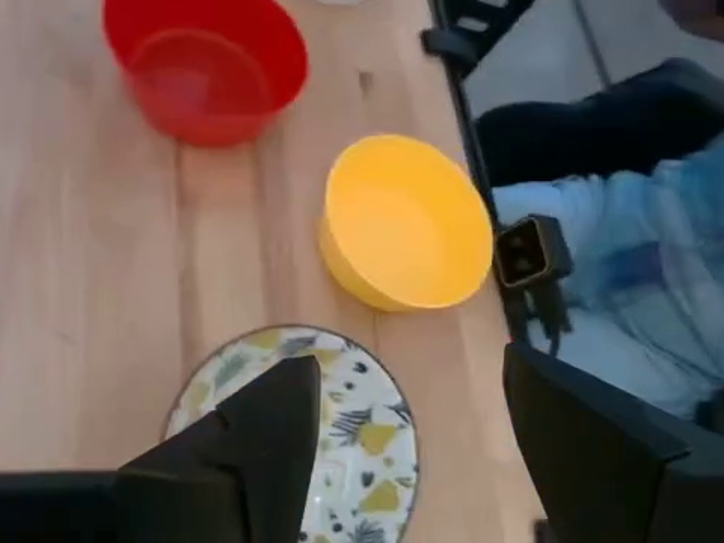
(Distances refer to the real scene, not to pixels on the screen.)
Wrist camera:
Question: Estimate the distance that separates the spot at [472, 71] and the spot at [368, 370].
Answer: approx 35.7 cm

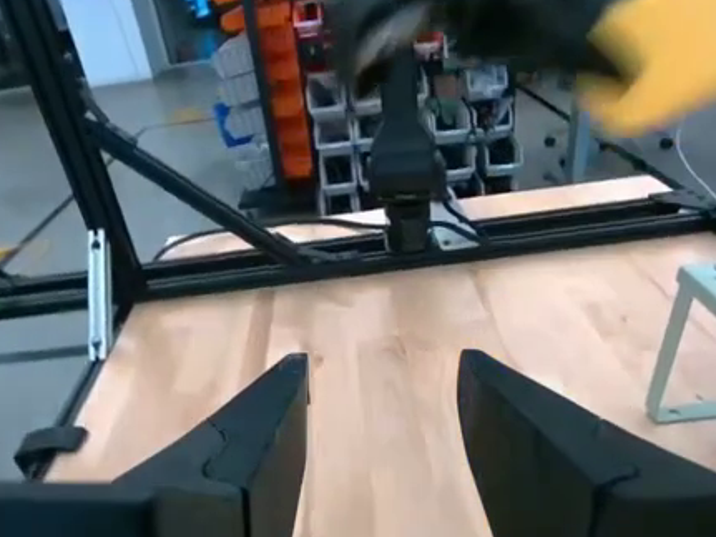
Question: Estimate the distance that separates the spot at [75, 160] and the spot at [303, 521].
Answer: approx 45.1 cm

